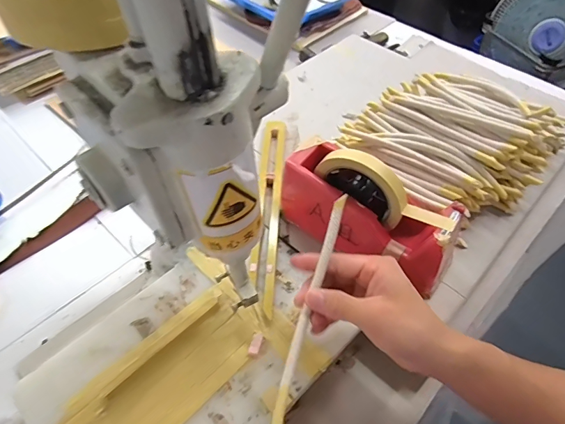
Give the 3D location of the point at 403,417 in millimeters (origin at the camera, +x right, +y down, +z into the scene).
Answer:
(129, 217, 406)

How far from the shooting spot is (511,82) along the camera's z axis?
69.7cm

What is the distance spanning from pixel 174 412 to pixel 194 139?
11.29 inches

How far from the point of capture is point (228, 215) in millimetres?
264

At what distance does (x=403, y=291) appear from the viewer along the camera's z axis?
1.068 feet

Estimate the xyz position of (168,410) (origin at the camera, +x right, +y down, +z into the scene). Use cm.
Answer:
(-10.7, 18.7, 37.5)

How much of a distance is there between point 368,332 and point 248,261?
173 millimetres

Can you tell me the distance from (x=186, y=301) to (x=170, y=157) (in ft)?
0.814

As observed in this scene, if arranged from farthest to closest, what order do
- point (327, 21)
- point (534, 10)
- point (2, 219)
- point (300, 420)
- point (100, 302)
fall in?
1. point (534, 10)
2. point (327, 21)
3. point (2, 219)
4. point (100, 302)
5. point (300, 420)

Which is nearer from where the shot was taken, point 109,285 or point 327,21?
point 109,285

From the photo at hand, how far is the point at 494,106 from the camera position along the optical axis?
48.7 centimetres

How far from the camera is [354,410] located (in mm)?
416

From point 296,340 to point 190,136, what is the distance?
0.207m

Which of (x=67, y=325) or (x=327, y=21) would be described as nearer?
(x=67, y=325)

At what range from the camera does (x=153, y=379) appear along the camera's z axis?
385 millimetres

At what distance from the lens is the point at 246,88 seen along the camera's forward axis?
0.216m

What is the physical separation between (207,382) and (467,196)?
1.137 feet

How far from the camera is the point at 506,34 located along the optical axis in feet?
4.461

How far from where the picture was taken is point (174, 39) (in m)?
0.180

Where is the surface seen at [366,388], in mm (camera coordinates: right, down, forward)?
(94, 195, 427)

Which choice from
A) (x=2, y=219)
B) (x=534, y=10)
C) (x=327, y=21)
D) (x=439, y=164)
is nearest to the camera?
(x=439, y=164)

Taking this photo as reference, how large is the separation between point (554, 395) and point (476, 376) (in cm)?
7.4

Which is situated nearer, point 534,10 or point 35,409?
point 35,409
